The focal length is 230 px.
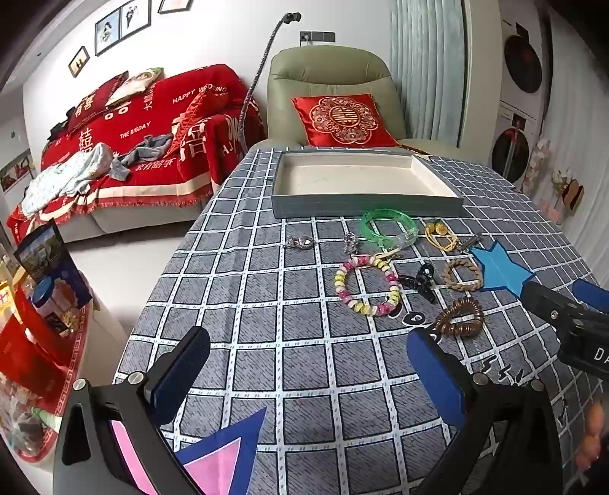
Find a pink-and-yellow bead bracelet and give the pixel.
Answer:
(365, 308)

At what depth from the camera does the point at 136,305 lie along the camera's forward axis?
86.6cm

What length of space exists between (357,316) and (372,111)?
1114mm

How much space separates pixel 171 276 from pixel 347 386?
0.714ft

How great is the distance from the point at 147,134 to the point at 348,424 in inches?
73.14

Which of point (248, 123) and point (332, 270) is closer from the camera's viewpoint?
point (332, 270)

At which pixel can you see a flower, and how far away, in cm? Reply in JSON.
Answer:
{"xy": [442, 232], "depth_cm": 28.3}

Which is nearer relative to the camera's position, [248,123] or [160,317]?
[160,317]

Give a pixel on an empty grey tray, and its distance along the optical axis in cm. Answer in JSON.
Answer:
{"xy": [365, 208], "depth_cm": 30.6}

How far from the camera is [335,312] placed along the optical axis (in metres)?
0.202

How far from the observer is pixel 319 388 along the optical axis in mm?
152

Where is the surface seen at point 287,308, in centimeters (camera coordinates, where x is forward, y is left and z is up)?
(20.7, 1.8, -4.4)

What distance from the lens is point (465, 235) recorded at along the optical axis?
0.283 metres

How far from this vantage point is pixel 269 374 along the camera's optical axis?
0.532 feet

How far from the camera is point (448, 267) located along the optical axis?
0.230 meters

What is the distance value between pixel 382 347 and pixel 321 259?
117 mm

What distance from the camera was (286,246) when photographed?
271mm

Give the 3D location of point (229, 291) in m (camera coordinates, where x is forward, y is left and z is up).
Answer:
(0.225, 0.078, -0.031)

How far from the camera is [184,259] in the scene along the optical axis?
0.261 meters

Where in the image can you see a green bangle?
(388,226)

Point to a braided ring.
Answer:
(463,287)

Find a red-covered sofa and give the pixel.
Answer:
(133,144)

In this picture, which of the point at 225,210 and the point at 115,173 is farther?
the point at 115,173
